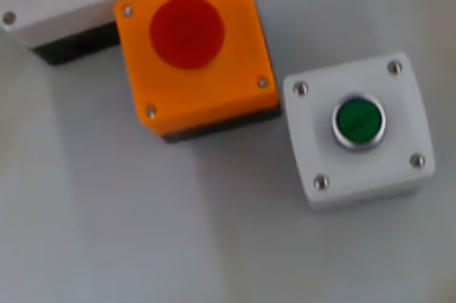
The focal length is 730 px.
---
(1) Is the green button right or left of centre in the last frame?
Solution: Right
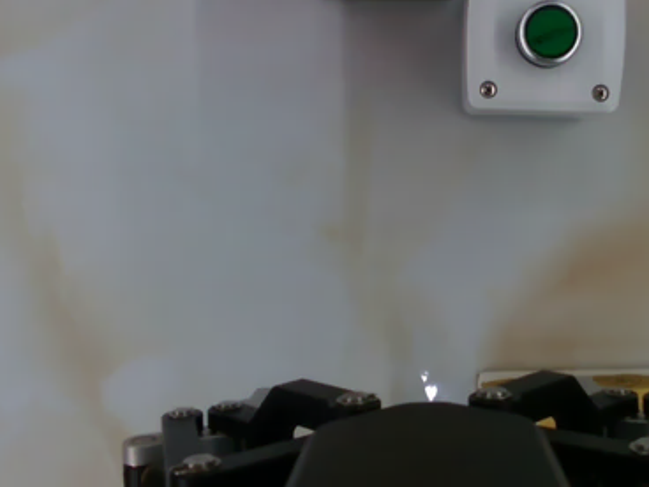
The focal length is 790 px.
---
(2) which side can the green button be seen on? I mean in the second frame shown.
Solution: Right
